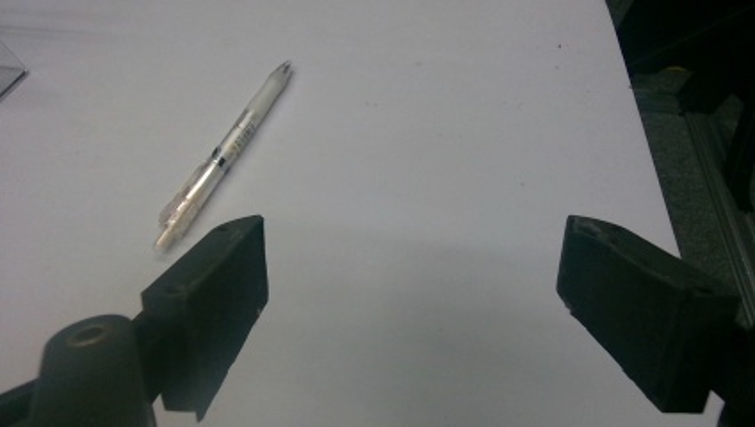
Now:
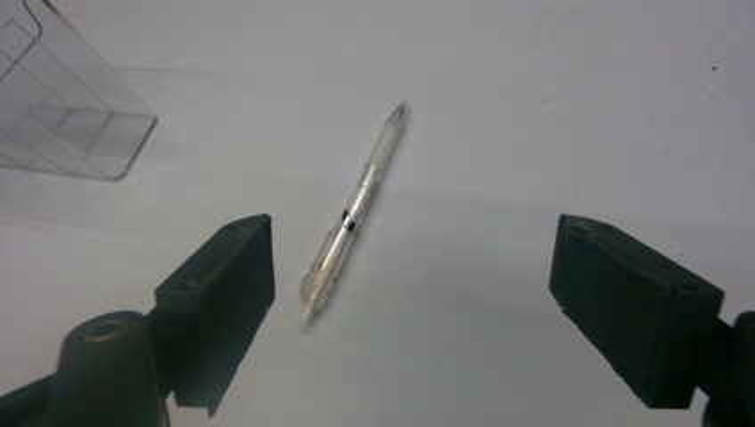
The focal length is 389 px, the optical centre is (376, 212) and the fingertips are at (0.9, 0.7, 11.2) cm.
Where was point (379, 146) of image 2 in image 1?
[260, 95]
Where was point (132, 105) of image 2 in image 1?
[3, 59]
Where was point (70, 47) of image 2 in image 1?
out of view
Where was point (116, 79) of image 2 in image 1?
out of view
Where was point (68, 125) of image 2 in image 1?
out of view
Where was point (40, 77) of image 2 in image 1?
out of view
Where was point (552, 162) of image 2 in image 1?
[420, 113]
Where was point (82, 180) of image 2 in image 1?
out of view
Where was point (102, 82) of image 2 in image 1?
out of view
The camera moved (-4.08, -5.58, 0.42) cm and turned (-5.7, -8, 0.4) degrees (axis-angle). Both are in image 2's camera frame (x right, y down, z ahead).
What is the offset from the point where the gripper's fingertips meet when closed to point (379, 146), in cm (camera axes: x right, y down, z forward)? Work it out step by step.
In image 1: (260, 95)
Lens distortion: small
Without the rotation = (260, 95) rotated by (5.7, 8, -0.4) degrees = (313, 56)
Disparity in y = 56 - 146 = -90 px
Pixels from centre = 56 - 212 = -156 px
Depth = (focal length · move down - pixels from centre · move ahead) / disparity = (389 · (-5.58) - (-156) · 0.42) / (-90) = (-2170.62 - (-65.52)) / (-90) = -2105.1 / (-90) = 23.4 cm
Right of the camera = (x - centre x) · depth / focal length = (379 - 376) · 23.4 / 389 = 0.2 cm
Down from the camera = (y - centre y) · depth / focal length = (146 - 212) · 23.4 / 389 = -4.0 cm
Offset = (right, down, depth) - fingertips = (0.2, -4.0, 23.4) - (0.9, 0.7, 11.2) = (-0.7, -4.7, 12.2) cm
Between the fingers? no
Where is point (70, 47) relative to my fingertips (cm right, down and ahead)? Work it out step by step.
In image 1: out of view, so can't triangulate
Depth by eye ≈ 22.2 cm
Right of the camera ≈ -17.7 cm
Down from the camera ≈ -9.6 cm
Offset = (right, down, depth) - fingertips = (-17.7, -9.6, 22.2) - (0.9, 0.7, 11.2) = (-18.6, -10.3, 11.0) cm
Between the fingers? no
